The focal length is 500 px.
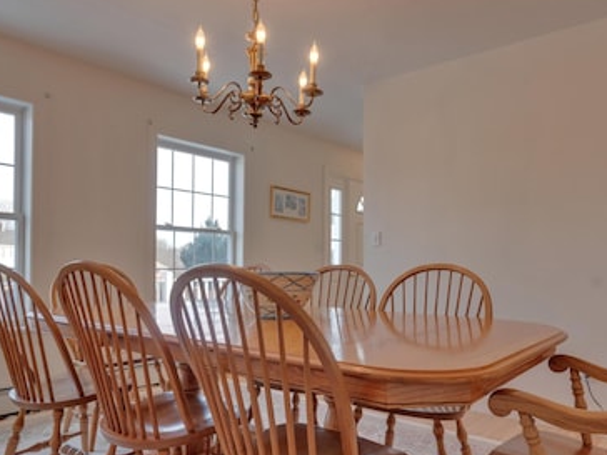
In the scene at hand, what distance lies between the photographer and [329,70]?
364 centimetres

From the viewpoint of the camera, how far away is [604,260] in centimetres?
274

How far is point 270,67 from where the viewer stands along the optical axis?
3553mm

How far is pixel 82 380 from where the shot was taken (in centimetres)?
199

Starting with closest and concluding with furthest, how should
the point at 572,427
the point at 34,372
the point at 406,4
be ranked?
the point at 572,427 < the point at 34,372 < the point at 406,4

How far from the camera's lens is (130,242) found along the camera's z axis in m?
3.72

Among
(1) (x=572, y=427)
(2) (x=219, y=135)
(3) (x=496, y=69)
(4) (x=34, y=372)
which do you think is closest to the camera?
(1) (x=572, y=427)

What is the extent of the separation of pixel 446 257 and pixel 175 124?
2338 millimetres

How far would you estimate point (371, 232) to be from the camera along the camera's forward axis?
3.85 metres

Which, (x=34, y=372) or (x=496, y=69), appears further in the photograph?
(x=496, y=69)

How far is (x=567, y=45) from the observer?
295cm

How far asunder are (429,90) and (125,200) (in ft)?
7.58

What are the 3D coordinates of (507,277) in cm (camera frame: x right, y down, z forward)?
(130, 32, 311)

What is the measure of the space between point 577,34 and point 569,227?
3.64ft

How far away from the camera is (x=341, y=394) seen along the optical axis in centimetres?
101

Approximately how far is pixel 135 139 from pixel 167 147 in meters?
0.34

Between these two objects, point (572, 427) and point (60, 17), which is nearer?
point (572, 427)

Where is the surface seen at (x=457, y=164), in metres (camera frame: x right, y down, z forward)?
(1.05, -0.42, 3.40)

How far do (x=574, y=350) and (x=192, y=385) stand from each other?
217cm

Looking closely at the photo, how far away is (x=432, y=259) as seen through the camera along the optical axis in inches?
137

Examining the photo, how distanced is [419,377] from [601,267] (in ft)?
7.49

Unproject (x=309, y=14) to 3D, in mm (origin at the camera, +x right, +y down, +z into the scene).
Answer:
(39, -1153, 2832)

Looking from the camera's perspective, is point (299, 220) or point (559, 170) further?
point (299, 220)
